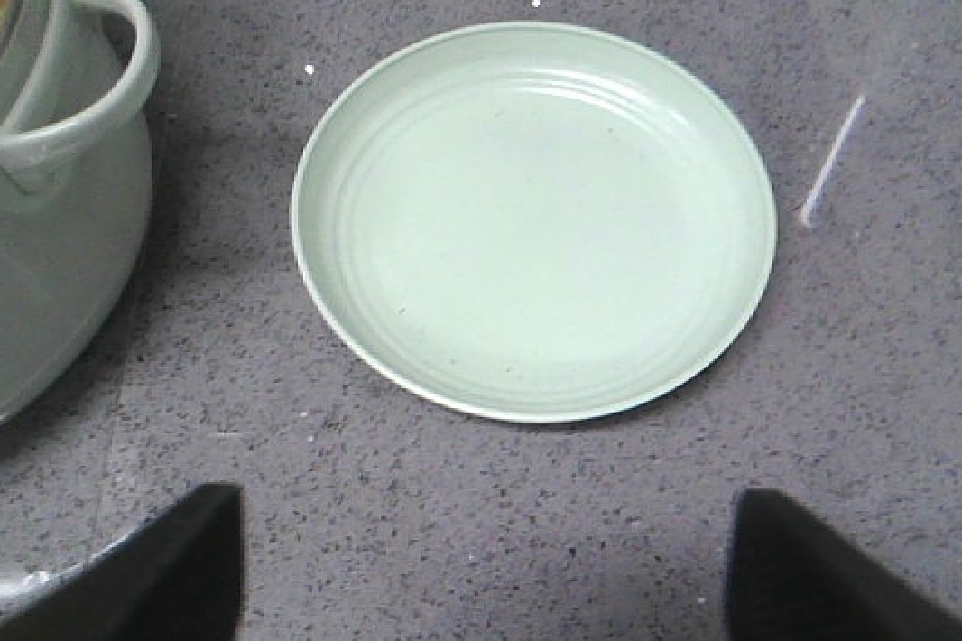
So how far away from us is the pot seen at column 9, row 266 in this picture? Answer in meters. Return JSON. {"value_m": 0.289}
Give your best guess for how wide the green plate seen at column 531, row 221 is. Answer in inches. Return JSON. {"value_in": 7.8}
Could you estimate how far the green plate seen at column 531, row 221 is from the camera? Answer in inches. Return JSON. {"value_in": 15.5}
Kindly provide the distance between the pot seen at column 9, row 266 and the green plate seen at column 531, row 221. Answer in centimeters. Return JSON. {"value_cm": 20.2}
